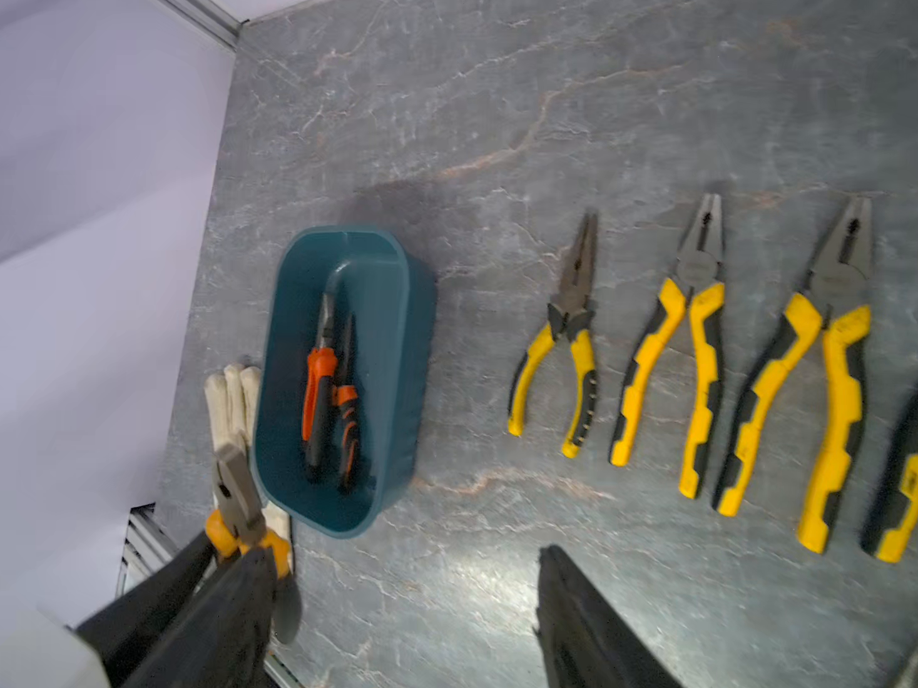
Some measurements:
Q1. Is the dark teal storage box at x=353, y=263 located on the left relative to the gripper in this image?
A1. yes

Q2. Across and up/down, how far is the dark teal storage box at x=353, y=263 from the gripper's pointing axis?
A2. You'd move 51mm left and 46mm down.

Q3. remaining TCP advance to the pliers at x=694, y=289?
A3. Around 190mm forward.

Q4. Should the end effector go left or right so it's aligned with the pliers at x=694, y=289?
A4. Confirmed: right.

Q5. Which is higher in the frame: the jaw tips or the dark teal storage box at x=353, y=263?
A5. In the frame, the dark teal storage box at x=353, y=263 appears higher than the jaw tips.

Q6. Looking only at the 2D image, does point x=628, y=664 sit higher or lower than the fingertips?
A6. In the 2D image, point x=628, y=664 appears lower than the fingertips.

